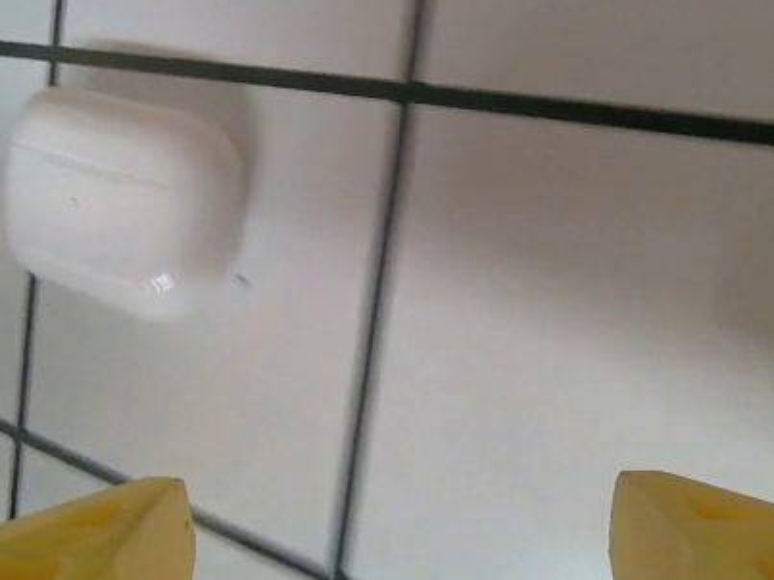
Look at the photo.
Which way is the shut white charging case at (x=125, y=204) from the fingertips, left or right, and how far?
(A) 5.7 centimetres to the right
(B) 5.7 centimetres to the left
(B) 5.7 centimetres to the left
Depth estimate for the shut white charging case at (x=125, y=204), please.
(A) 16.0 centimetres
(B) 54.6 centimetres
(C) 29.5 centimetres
(A) 16.0 centimetres
